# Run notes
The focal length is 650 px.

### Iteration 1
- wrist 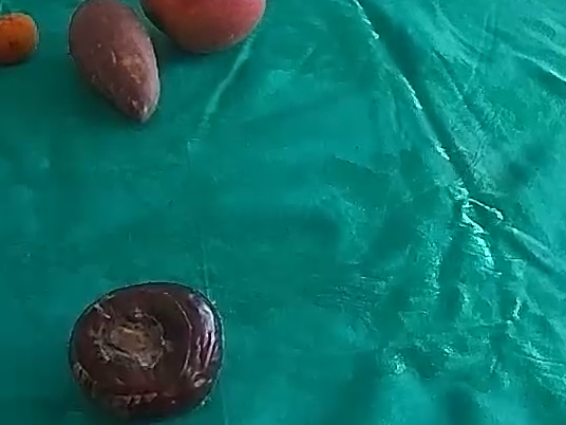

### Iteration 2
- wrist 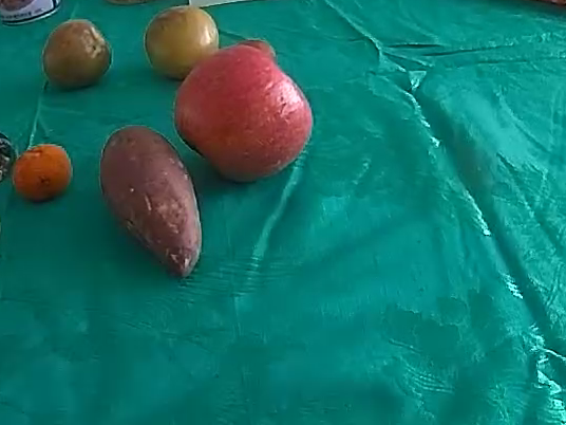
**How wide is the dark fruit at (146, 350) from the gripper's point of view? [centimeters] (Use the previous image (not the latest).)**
4.5

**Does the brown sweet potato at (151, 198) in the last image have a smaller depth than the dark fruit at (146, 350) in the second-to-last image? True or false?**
false

